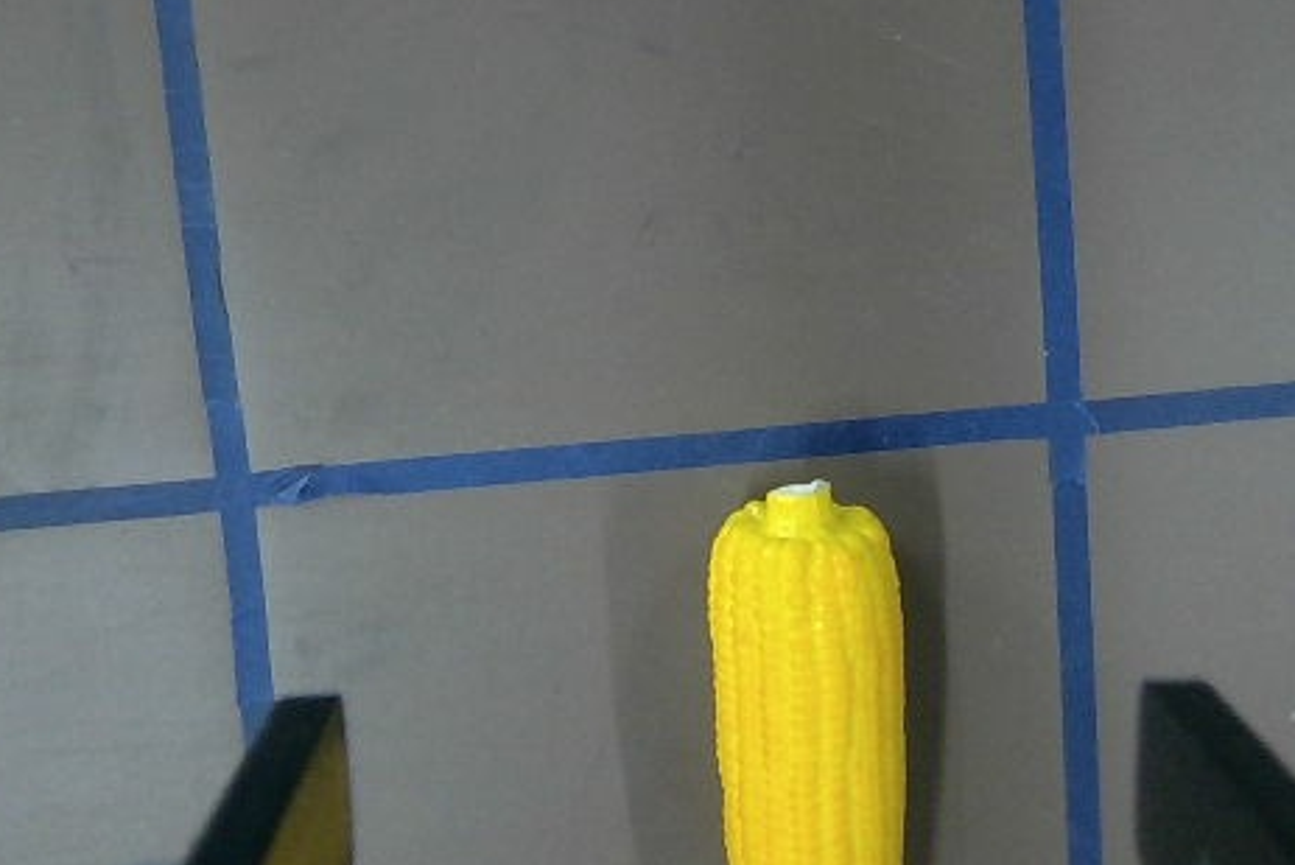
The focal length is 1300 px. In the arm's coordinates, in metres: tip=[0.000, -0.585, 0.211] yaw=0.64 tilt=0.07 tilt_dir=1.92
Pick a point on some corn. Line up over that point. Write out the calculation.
Corn: at (804, 583)
Where the gripper would land: (673, 426)
Offset right in the image ≈ 0.031 m
Offset up in the image ≈ -0.033 m
Image right, in the arm's axes = (cos(yaw), sin(yaw)) = (cos(0.64), sin(0.64)) = (0.802, 0.597)
Image up, in the arm's axes = (-sin(yaw), cos(yaw)) = (-0.597, 0.802)
Move = offset right × image right + offset up × image up = 0.031 × (0.802, 0.597) + (-0.033) × (-0.597, 0.802) = (0.045, -0.008) m
Target = tip + move = (0.000, -0.585) + (0.045, -0.008) = (0.045, -0.593) m
Length of the move = √(0.045² + (-0.008)²) = 0.046 m
Already lined up (within 0.02 m)? 0.046 ≥ 0.02, so no
